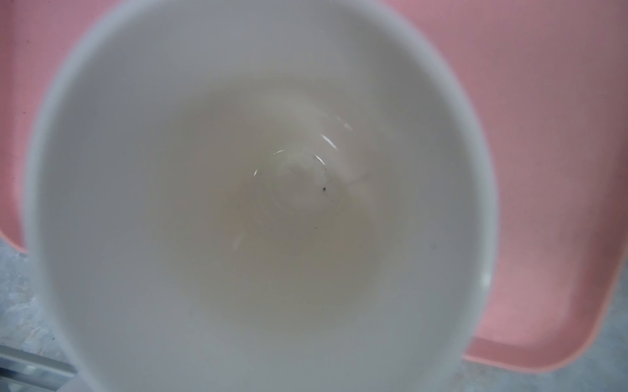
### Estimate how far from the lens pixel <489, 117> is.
It's about 129 millimetres away.

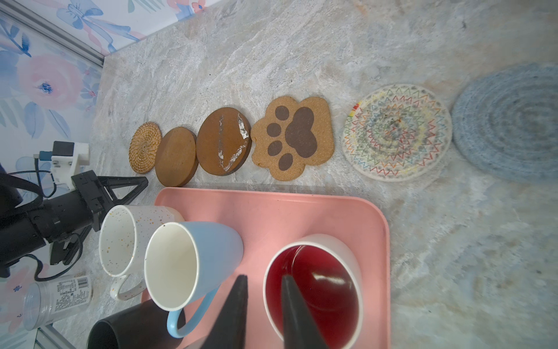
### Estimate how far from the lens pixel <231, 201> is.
It's about 311 millimetres away.

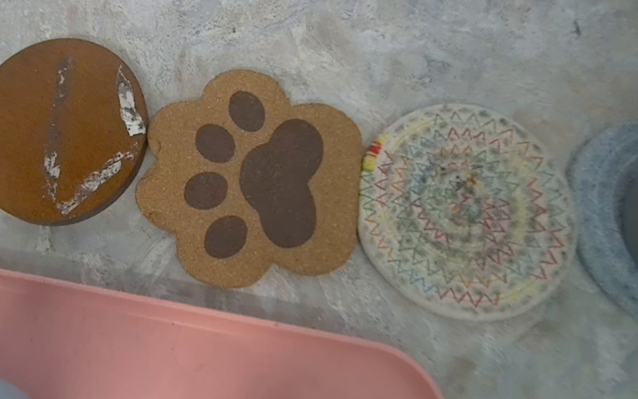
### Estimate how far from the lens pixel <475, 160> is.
It's about 290 millimetres away.

